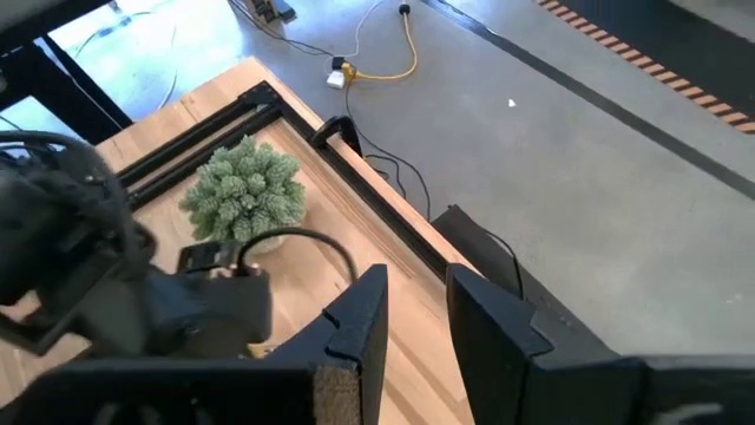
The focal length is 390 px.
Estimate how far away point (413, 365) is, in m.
0.454
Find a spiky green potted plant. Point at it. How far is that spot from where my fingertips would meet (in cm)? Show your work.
Where the fingertips would meet: pixel (422, 278), depth: about 10.9 cm
Spiky green potted plant: pixel (242, 201), depth: about 44.8 cm
Forward = object depth - fingertip depth = 44.8 - 10.9 = 33.9 cm
Right of the fingertips: about -17.7 cm
Down from the fingertips: about -3.3 cm
Straight-line distance = sqrt(forward^2 + right^2 + down^2) = sqrt(33.9^2 + (-17.7)^2 + (-3.3)^2) = 38.4 cm
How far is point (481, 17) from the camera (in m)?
2.074
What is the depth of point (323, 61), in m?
2.020
